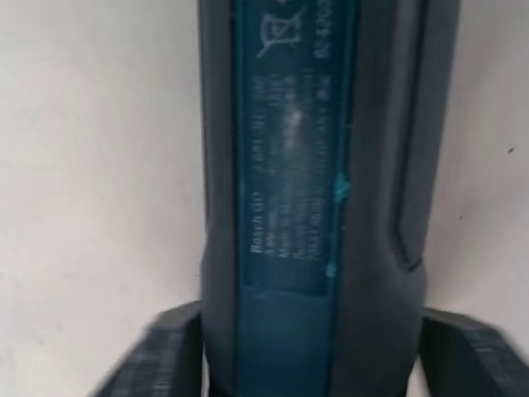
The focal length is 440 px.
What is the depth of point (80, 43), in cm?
7.4
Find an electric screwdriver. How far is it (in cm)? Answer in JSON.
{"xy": [324, 86], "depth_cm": 5.4}
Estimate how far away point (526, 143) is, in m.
0.07
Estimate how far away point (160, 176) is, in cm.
8.2
